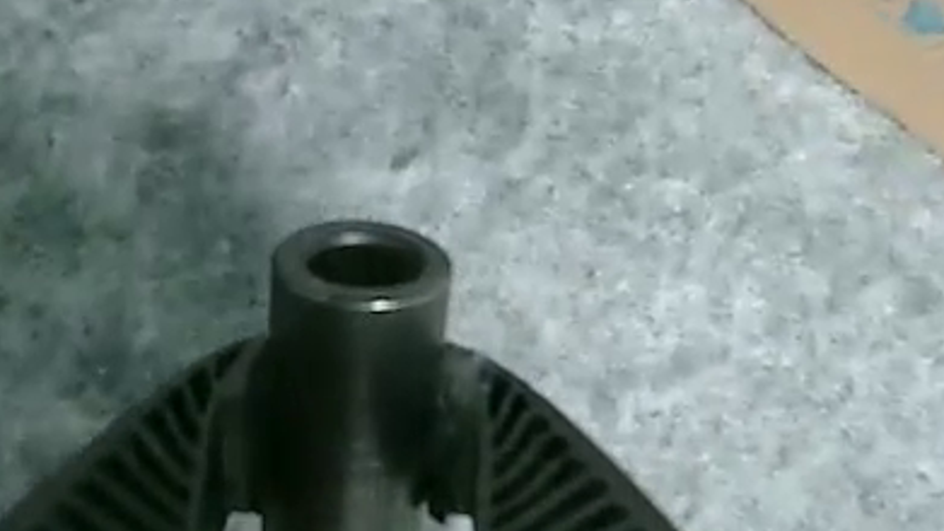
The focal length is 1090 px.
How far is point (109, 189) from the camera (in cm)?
16.5
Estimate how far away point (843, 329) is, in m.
0.19
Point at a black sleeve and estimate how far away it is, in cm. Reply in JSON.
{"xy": [360, 314], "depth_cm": 10.8}
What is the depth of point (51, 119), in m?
0.17
